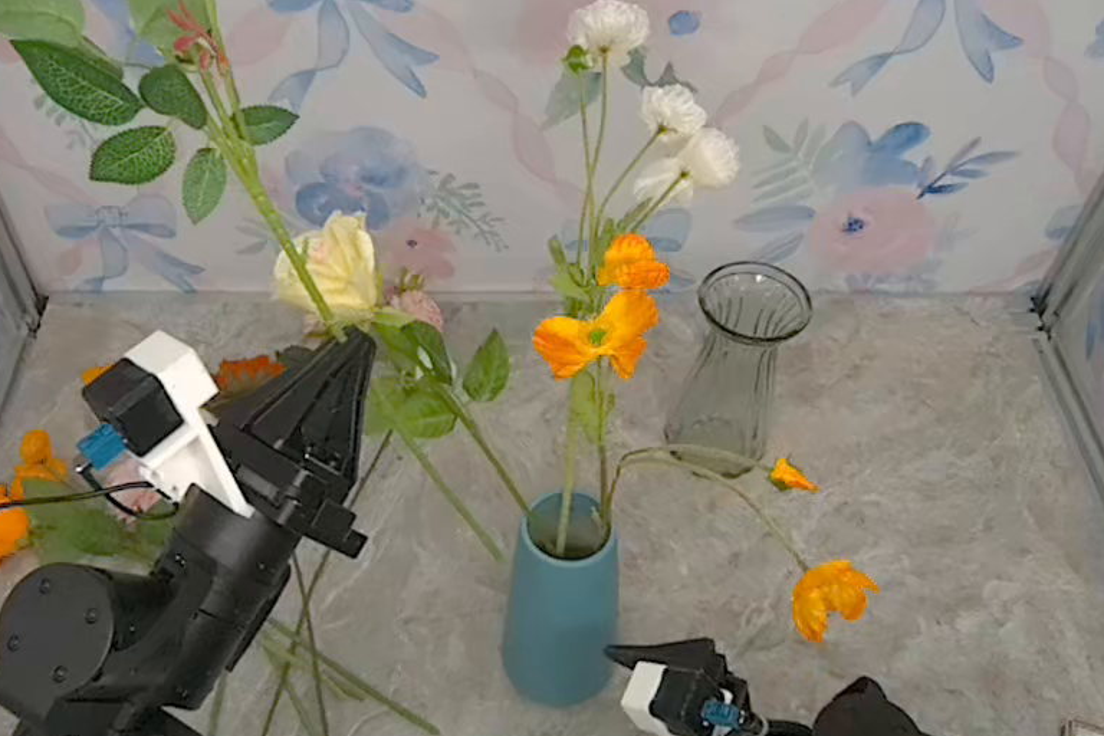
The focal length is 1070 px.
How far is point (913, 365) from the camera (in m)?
1.181
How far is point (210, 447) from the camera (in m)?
0.487
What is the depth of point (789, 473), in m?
0.584
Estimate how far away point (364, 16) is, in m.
1.006
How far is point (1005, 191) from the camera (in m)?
1.152
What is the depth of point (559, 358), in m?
0.648
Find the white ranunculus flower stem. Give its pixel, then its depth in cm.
(672, 148), 76.9 cm
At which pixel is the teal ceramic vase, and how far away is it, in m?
(561, 618), 0.901 m
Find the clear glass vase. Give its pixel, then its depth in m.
(719, 416), 1.114 m
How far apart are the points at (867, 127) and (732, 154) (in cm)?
42.0
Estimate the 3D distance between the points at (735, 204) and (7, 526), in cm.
81.4
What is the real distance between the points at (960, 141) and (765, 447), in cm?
38.6
